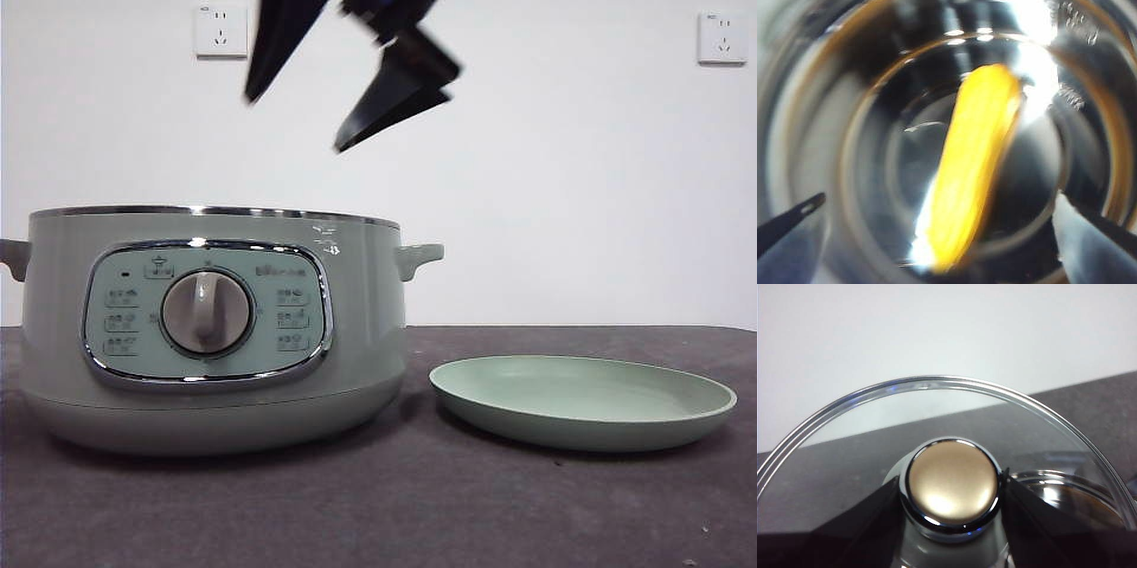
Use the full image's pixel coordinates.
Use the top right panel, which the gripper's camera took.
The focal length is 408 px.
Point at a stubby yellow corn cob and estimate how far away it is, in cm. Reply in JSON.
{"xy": [973, 162], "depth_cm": 24.4}
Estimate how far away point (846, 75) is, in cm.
28.6
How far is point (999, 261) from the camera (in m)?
0.285
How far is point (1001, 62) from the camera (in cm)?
31.8
